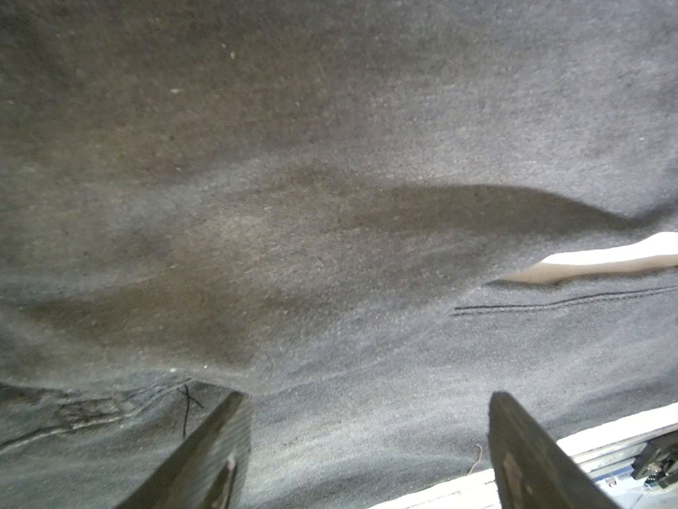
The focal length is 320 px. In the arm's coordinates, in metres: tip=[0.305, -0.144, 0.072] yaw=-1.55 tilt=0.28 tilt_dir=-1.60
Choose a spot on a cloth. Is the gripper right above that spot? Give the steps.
Cloth: pixel (240, 150)
Going straight down, the gripper lands at: (333, 293)
Error right in the picture ≈ -0.028 m
Error up in the picture ≈ 0.063 m
Picture right, in the arm's axes = (cos(yaw), sin(yaw)) = (cos(-1.55), sin(-1.55)) = (0.021, -1.000)
Picture up, in the arm's axes = (-sin(yaw), cos(yaw)) = (1.000, 0.021)
Move = error right × picture right + error up × picture up = -0.028 × (0.021, -1.000) + 0.063 × (1.000, 0.021) = (0.062, 0.029) m
Target = tip + move = (0.305, -0.144) + (0.062, 0.029) = (0.367, -0.115) m
Distance to move = √(0.062² + 0.029²) = 0.068 m
Lined up (within 0.02 m)? 0.068 ≥ 0.02, so no
